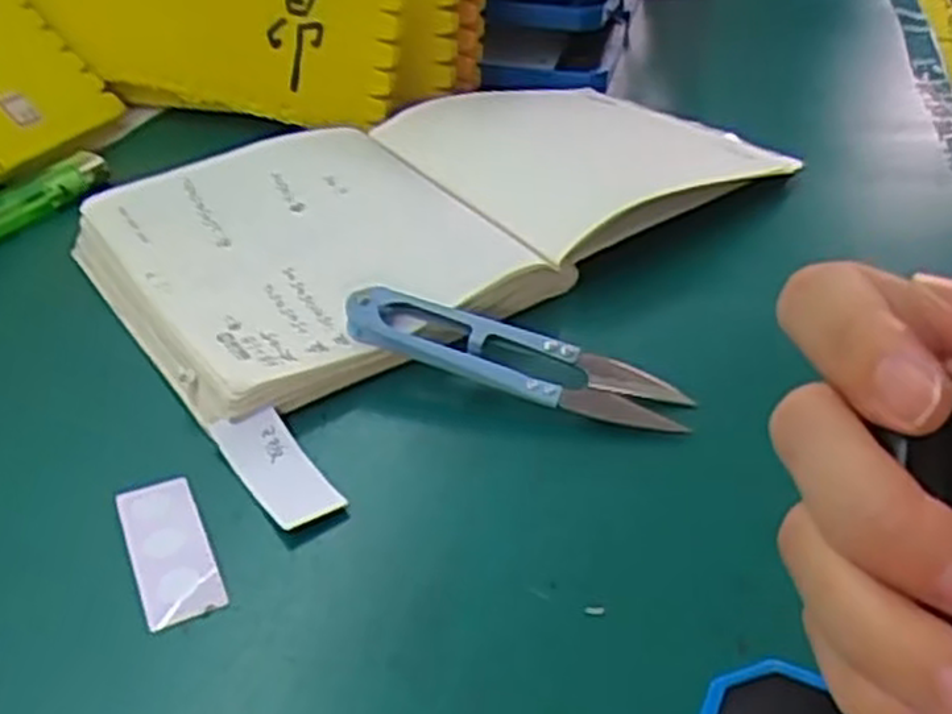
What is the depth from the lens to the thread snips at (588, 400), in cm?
28.2
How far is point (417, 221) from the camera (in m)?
0.346
